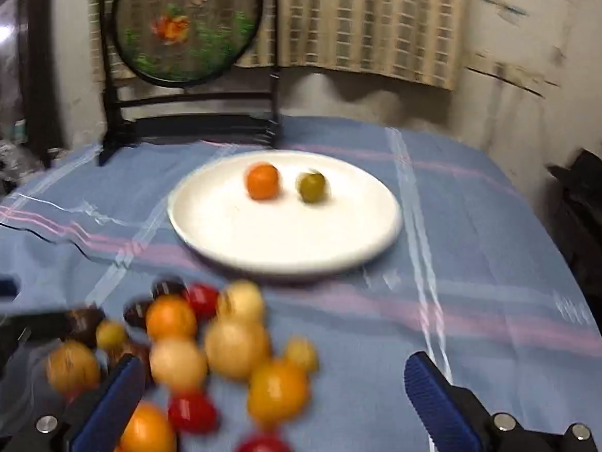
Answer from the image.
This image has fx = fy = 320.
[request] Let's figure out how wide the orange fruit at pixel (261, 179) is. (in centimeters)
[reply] roughly 4.1 centimeters
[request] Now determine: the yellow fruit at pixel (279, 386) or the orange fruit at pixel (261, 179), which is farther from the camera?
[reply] the orange fruit
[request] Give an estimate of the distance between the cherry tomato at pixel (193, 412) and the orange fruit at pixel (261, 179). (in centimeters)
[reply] roughly 27.5 centimeters
